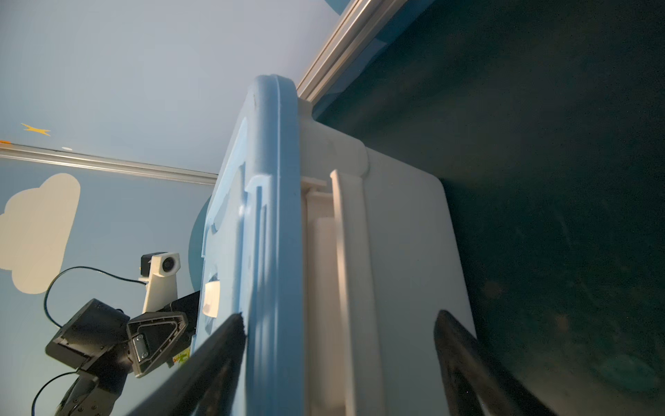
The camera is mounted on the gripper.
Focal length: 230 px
- Left of the end effector or right of it, where's the blue lid @ (x=253, y=234)?
- Left
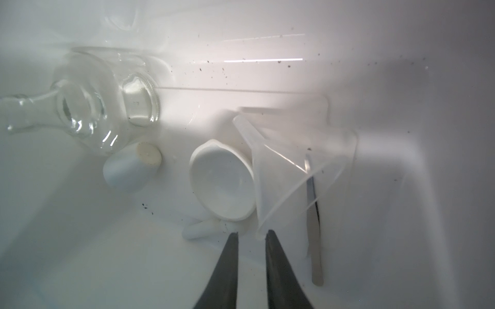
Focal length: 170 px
- Left of the end effector or right of it, where's the funnel @ (x=318, y=152)?
- Right
